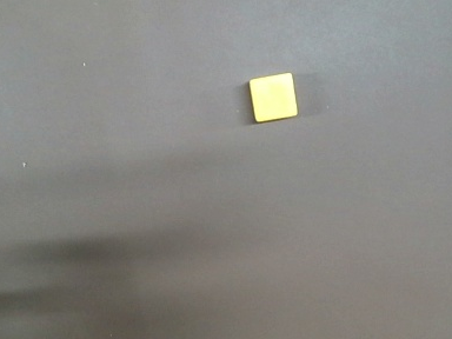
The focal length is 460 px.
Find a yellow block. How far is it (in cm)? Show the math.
Location: (272, 93)
Endpoints: (252, 101), (295, 94)
Apparent size = sqrt((295 - 252)^2 + (101 - 94)^2) = 44 px
Real size: about 5.0 cm
Distance = focal length * real size / apparent size = 460 * 5.0 / 44 = 52.3 cm
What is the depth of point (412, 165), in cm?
59.1
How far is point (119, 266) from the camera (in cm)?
62.3
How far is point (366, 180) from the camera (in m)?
0.596
